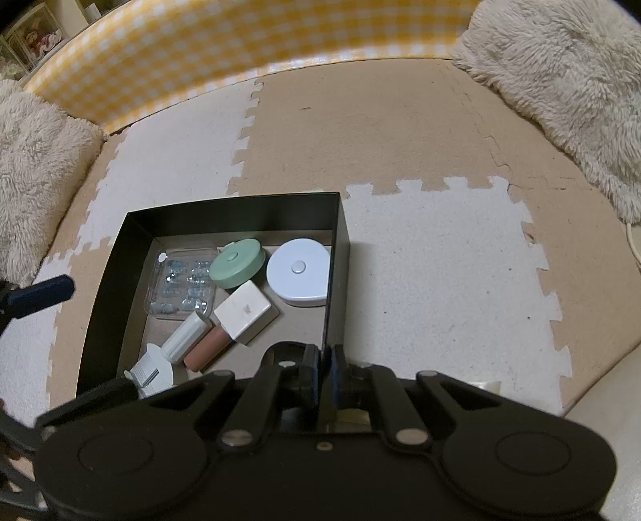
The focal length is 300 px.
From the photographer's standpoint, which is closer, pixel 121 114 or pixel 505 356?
pixel 505 356

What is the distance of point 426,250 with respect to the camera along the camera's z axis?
23.5 centimetres

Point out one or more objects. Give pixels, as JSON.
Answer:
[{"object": "black box", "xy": [339, 257]}]

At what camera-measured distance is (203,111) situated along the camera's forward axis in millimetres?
392

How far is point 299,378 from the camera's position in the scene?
0.10 meters

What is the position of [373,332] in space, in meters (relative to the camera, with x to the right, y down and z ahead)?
(0.034, 0.041, 0.216)

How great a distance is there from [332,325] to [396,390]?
0.08 metres

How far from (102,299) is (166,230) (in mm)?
89

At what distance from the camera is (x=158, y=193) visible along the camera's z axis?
1.076 feet

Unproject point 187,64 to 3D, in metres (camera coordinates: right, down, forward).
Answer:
(-0.230, -0.350, 0.357)

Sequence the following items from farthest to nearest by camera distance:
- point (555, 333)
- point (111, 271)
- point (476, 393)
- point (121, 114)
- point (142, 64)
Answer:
point (121, 114)
point (142, 64)
point (111, 271)
point (555, 333)
point (476, 393)

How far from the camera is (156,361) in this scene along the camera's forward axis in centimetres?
21.1

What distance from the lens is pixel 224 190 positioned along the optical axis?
0.30 m

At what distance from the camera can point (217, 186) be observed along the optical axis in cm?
30.8

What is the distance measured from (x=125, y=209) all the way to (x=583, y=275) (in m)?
0.54

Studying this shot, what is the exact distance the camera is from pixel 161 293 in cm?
25.9

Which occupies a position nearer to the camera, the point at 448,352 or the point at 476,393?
the point at 476,393

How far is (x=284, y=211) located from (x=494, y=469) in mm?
202
